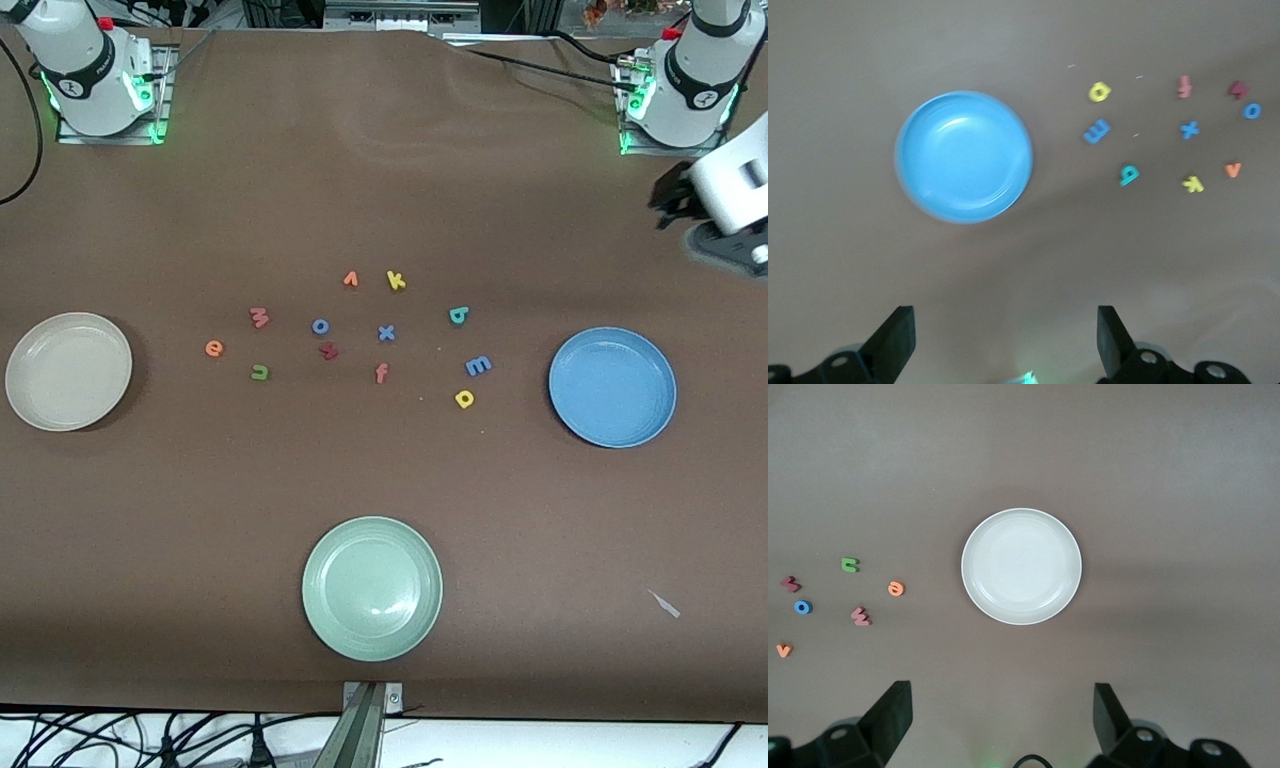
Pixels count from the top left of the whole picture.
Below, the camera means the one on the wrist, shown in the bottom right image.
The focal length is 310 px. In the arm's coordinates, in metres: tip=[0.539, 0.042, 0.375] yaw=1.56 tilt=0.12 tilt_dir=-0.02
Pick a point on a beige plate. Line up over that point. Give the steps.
Beige plate: pixel (1021, 564)
Going straight down, the gripper lands at: (1017, 561)
Error right in the image: about 0.006 m
Error up in the image: about -0.007 m
Image right, in the arm's axes = (cos(yaw), sin(yaw)) = (cos(1.56), sin(1.56)) = (0.011, 1.000)
Image up, in the arm's axes = (-sin(yaw), cos(yaw)) = (-1.000, 0.011)
Move = error right * image right + error up * image up = 0.006 * (0.011, 1.000) + (-0.007) * (-1.000, 0.011) = (0.007, 0.006) m
Target = tip + move = (0.539, 0.042) + (0.007, 0.006) = (0.546, 0.048) m
Length of the move = sqrt(0.007^2 + 0.006^2) = 0.009 m
Lined up before moving (within 0.02 m)? 0.009 < 0.02, so yes
